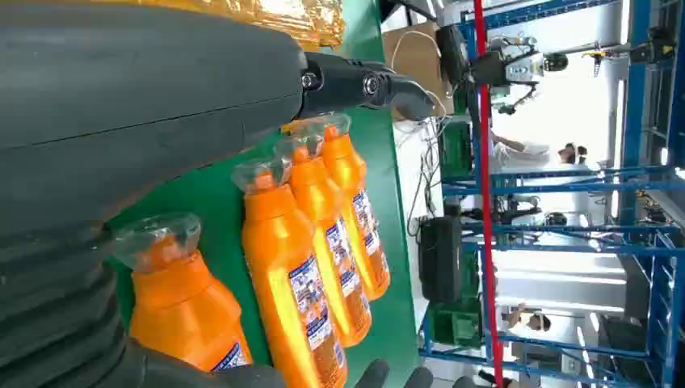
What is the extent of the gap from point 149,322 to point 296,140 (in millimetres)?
264

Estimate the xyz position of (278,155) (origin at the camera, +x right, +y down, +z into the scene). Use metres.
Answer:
(-0.087, -0.050, 0.431)

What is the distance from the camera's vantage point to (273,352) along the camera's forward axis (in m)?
0.392

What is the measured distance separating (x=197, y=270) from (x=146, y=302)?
0.131ft

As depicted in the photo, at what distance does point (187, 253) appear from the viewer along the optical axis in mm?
262

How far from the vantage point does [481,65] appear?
1.400 m

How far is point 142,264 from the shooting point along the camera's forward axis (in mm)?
248

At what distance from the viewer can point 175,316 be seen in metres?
0.251

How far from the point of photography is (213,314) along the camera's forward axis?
269 mm

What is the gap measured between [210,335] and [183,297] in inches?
1.41

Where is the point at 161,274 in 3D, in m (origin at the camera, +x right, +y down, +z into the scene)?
(-0.137, 0.057, 0.251)

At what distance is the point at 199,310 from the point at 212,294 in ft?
0.055

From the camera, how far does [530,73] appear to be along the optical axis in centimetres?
316.8

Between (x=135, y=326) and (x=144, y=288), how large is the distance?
3.1cm

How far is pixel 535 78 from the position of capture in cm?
319.3

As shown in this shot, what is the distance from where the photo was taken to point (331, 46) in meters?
0.587

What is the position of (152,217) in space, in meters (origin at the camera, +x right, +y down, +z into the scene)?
(-0.161, 0.018, 0.282)
